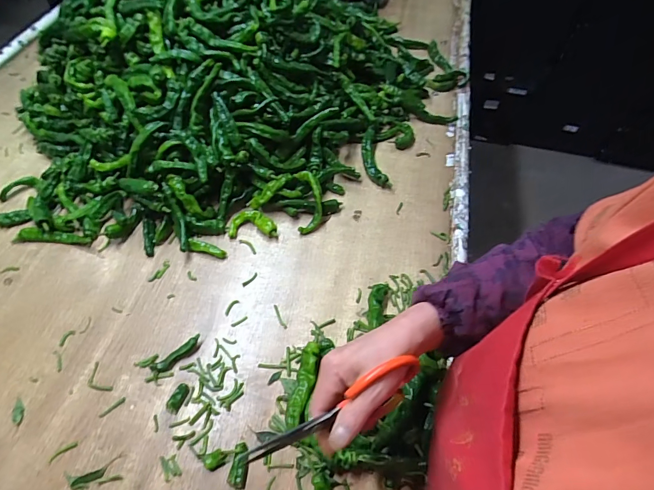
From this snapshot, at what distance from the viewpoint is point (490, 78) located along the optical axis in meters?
1.77

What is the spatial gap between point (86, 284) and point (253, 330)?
302 mm

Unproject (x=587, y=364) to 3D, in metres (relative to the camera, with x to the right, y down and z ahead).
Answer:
(0.152, 0.070, 0.230)

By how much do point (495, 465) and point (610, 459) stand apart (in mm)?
78

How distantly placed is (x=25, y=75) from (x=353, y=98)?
34.99 inches

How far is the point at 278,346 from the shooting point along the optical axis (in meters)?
0.56

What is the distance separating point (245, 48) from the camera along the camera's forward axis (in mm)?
688

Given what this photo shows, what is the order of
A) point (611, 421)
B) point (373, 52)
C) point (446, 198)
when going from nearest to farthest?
1. point (611, 421)
2. point (446, 198)
3. point (373, 52)

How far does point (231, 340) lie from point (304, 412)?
15.8 cm

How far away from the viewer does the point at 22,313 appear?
1.912ft

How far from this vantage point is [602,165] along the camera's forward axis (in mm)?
1948

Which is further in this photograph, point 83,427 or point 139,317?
point 139,317

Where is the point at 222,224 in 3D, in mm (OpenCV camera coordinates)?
(-190, -37, 669)

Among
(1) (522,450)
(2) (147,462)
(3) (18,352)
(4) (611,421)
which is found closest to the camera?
(4) (611,421)

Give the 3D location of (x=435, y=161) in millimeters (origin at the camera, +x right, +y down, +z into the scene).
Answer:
(227, -177, 810)

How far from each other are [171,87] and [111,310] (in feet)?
1.29

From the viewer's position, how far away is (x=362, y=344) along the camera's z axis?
0.35 metres

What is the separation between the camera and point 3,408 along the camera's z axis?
0.50 metres

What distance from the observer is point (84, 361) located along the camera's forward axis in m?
0.54

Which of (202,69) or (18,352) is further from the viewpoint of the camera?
(202,69)

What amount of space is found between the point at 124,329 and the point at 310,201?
1.226ft

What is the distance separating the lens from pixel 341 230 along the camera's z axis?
2.264ft

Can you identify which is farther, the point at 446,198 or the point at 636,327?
the point at 446,198
